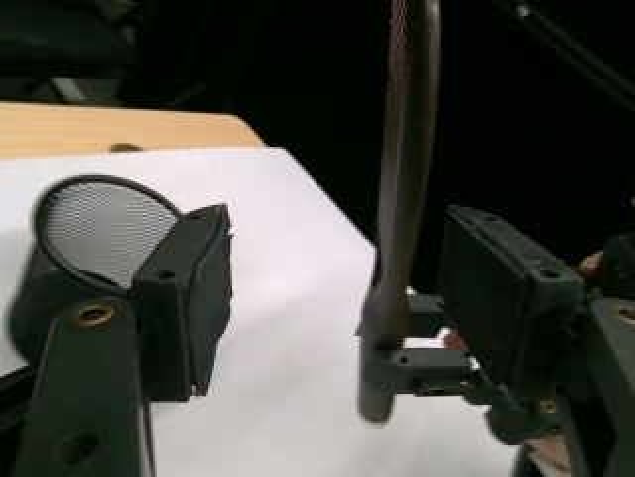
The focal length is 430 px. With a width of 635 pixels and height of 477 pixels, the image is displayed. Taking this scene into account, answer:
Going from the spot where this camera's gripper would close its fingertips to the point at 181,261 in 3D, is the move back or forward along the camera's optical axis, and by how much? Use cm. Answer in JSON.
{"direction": "back", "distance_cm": 3.1}

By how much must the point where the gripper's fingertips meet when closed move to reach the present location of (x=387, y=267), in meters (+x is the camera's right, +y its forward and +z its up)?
(0.014, 0.023, -0.007)

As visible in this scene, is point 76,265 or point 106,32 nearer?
point 76,265

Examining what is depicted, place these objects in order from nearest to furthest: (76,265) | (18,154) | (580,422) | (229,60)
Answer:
(580,422), (76,265), (18,154), (229,60)

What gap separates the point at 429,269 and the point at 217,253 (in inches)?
47.32

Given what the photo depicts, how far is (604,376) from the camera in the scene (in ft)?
0.211

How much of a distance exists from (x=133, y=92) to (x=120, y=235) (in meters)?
1.252

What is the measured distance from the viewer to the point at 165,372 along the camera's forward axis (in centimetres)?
7.9

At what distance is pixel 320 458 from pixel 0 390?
12.30 inches

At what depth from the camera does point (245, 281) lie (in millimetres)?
416

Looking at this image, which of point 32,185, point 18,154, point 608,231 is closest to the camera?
point 32,185

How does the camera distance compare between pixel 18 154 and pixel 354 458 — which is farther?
pixel 18 154

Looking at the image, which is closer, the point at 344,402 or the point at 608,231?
the point at 344,402

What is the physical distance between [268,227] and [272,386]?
200 millimetres

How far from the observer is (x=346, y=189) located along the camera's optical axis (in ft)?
4.450

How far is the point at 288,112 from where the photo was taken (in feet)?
4.635

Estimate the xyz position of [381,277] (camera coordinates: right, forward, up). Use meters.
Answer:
(0.021, 0.144, -0.013)

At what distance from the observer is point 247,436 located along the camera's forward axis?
1.019 ft

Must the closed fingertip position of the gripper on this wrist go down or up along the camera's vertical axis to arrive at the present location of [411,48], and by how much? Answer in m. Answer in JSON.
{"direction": "up", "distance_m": 0.043}

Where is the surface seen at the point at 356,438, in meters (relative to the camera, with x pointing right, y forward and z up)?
(0.033, 0.369, -0.171)

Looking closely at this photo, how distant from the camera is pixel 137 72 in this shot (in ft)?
3.528

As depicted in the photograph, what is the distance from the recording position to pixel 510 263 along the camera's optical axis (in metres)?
0.084

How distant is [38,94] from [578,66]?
5.059 ft

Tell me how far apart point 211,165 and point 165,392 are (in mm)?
461

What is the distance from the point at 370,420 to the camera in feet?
0.704

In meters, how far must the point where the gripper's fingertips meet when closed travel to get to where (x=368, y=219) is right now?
1.235

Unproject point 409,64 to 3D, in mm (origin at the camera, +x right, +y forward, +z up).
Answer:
(20, 94, 38)
